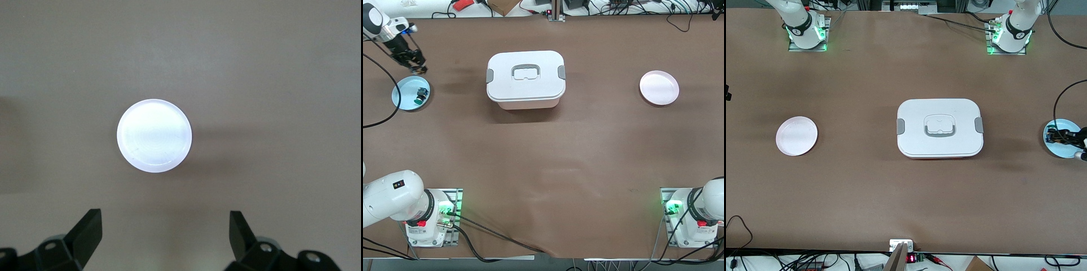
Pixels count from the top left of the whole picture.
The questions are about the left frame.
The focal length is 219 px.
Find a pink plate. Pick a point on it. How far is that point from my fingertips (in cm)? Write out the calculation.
Where the fingertips would meet: pixel (167, 216), depth ~ 16.4 cm
Pink plate: pixel (154, 136), depth ~ 55.5 cm
Forward = object depth - fingertip depth = 55.5 - 16.4 = 39.1 cm
Right of the fingertips ~ -5.8 cm
Down from the fingertips ~ -6.0 cm
Straight-line distance = sqrt(forward**2 + right**2 + down**2) = sqrt(39.1**2 + (-5.8)**2 + (-6.0)**2) = 40.0 cm
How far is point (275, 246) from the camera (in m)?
0.106
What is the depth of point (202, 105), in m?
0.544
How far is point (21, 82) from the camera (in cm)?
53.3
